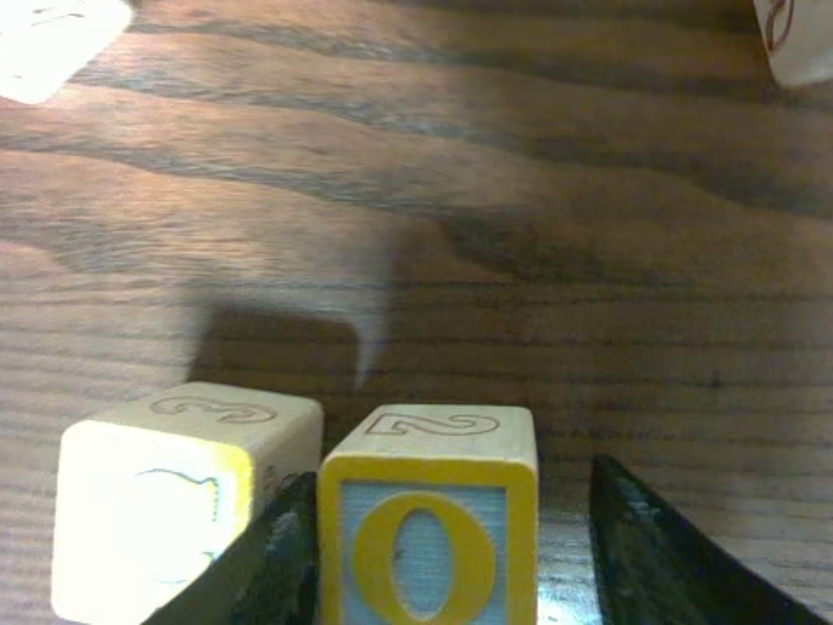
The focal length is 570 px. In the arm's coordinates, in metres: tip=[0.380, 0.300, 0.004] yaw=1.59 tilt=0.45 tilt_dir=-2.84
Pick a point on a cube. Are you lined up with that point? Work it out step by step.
Cube: at (426, 488)
Spot straight below the gripper: (440, 516)
Offset right in the picture ≈ 0.001 m
Offset up in the picture ≈ 0.011 m
Picture right, in the arm's axes = (cos(yaw), sin(yaw)) = (cos(1.59), sin(1.59)) = (-0.019, 1.000)
Picture up, in the arm's axes = (-sin(yaw), cos(yaw)) = (-1.000, -0.019)
Move = offset right * picture right + offset up * picture up = 0.001 * (-0.019, 1.000) + 0.011 * (-1.000, -0.019) = (-0.011, 0.001) m
Target = tip + move = (0.380, 0.300) + (-0.011, 0.001) = (0.369, 0.301) m
Length of the move = sqrt((-0.011)^2 + 0.001^2) = 0.011 m
Lined up (within 0.02 m)? 0.011 < 0.02, so yes
